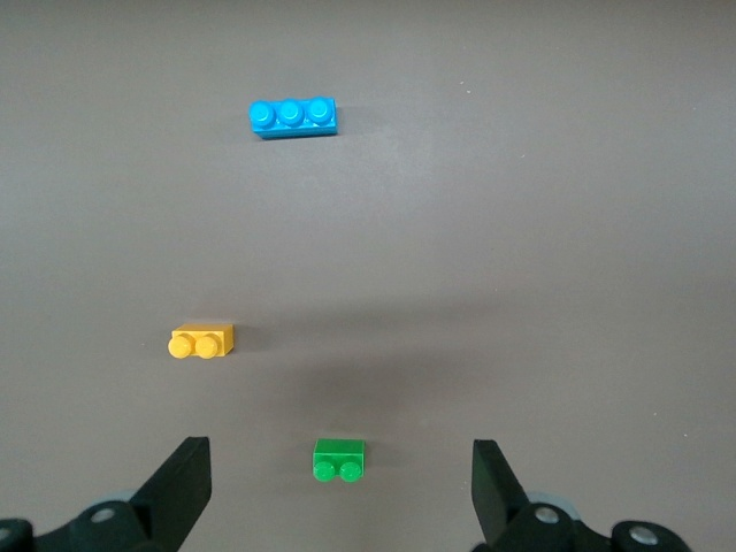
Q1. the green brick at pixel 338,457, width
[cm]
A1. roughly 6.3cm

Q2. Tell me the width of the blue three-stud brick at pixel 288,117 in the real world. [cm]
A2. roughly 4.2cm

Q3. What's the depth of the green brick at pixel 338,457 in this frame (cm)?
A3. roughly 55.3cm

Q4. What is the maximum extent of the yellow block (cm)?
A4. roughly 7.2cm

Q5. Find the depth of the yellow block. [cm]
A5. roughly 52.7cm

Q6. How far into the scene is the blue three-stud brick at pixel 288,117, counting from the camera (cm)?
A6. roughly 48.8cm

